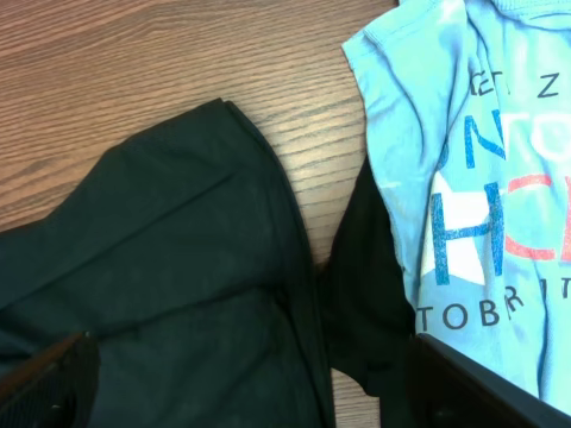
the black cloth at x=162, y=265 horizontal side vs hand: left
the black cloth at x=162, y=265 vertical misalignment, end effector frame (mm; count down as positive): 92
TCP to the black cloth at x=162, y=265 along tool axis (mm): 184
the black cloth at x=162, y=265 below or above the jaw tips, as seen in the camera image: above
